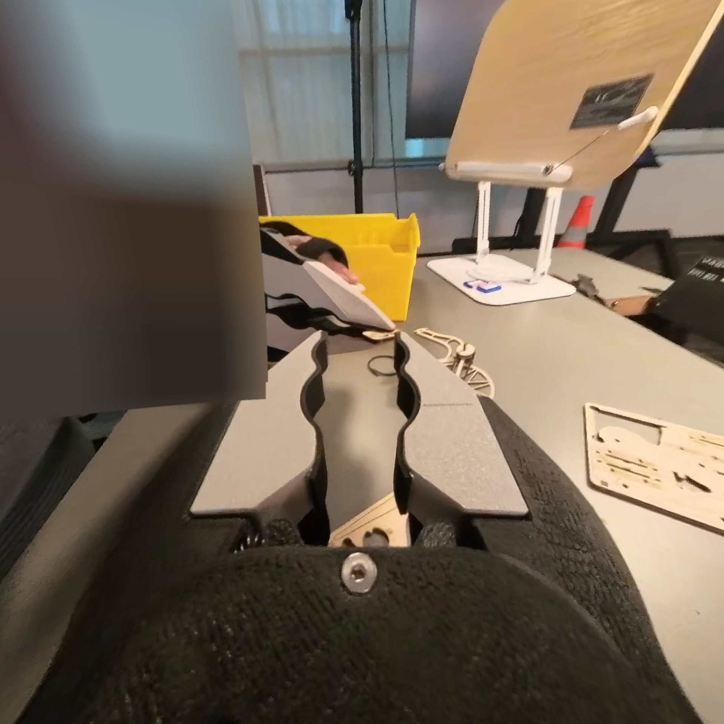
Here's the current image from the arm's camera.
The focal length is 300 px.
Is it the partly built wooden wheel-and-frame model at (460, 362) or the spot at pixel (587, 175) that's farther from the camera?
Answer: the spot at pixel (587, 175)
how far away is the grey table at (548, 352) from the camera in this shot
Answer in millimeters.
Answer: 338 mm
what is distance of the spot at pixel (384, 163) to the camera
Answer in millimeters.
Answer: 2450 mm
Find the real distance, not the image one, between the partly built wooden wheel-and-frame model at (460, 362) and the grey table at (548, 352). Answer in millimeters.
Answer: 129 mm
